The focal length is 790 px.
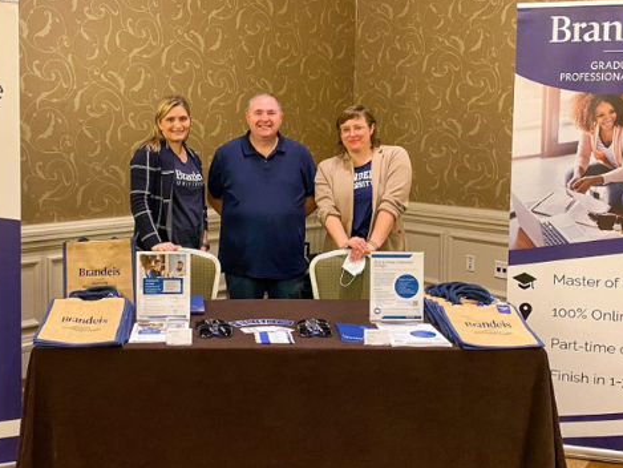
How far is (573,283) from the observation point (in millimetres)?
3210

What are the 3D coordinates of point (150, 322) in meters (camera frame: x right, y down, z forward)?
(-0.53, 0.29, 2.56)

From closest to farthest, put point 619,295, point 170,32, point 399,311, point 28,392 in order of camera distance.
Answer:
point 28,392 < point 399,311 < point 619,295 < point 170,32

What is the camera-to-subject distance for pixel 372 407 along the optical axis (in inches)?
94.3

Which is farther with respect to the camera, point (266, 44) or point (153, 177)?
point (266, 44)

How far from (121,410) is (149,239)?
1128 millimetres

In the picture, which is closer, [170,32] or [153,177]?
[153,177]

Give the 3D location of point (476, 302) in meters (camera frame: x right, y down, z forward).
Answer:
(0.55, 0.23, 2.67)

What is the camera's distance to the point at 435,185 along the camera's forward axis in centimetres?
515

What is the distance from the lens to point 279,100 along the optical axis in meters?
5.05

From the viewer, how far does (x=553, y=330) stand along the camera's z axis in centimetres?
327

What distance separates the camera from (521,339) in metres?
2.44

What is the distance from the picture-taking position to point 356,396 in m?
2.39

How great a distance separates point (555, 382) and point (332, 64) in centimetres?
284

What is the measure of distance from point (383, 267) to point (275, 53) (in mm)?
2705

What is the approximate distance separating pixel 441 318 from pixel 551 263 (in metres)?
0.85

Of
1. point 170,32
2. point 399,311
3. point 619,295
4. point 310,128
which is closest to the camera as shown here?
point 399,311

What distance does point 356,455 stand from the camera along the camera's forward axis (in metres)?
2.41

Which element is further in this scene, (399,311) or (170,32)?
(170,32)

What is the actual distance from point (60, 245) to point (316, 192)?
56.5 inches

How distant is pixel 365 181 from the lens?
144 inches

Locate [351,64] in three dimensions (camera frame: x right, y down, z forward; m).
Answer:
(0.28, -1.18, 5.47)

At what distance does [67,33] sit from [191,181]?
118cm
